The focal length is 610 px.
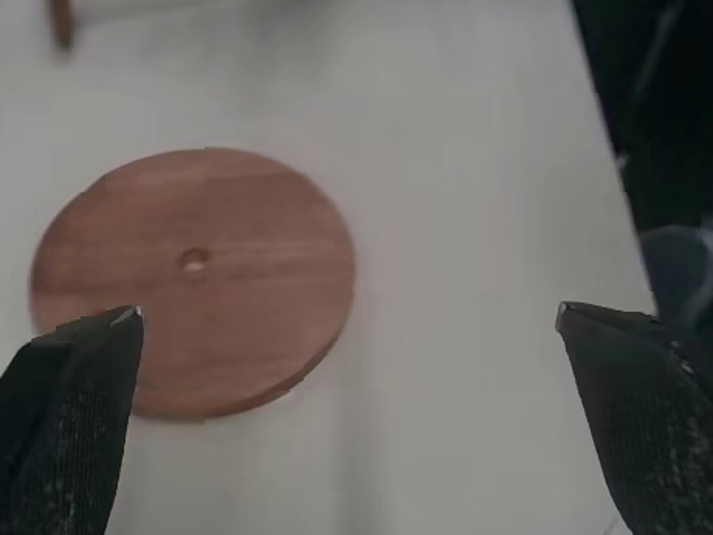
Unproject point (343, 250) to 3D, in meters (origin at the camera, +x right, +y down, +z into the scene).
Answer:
(-0.006, -0.008, 0.270)

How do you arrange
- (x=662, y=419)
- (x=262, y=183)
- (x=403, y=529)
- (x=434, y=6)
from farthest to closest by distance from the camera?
(x=434, y=6) > (x=262, y=183) > (x=403, y=529) > (x=662, y=419)

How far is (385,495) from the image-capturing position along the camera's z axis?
0.225 metres

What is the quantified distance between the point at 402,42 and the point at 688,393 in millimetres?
347

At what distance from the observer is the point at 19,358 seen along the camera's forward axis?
0.072 metres

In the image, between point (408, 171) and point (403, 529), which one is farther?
point (408, 171)

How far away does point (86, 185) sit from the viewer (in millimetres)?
305

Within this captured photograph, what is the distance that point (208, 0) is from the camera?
1.323 ft

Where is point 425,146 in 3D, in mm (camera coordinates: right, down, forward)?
(36, -65, 330)

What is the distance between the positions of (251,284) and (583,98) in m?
0.227

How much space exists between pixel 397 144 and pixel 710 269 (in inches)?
11.40

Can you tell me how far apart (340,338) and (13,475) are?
207 millimetres

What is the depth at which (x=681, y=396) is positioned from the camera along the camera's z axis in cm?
7.3

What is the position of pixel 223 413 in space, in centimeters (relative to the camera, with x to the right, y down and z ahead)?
(-5.1, 5.6, 22.9)

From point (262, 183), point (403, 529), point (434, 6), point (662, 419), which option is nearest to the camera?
point (662, 419)

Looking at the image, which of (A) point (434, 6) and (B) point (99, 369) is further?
(A) point (434, 6)

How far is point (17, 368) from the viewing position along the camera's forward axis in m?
0.069

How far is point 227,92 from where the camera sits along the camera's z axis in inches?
13.74

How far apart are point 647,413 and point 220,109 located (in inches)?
11.97

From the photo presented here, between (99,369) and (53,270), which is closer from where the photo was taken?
(99,369)

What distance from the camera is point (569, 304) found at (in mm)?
105

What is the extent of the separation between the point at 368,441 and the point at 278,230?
100mm

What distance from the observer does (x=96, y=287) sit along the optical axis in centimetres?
25.2
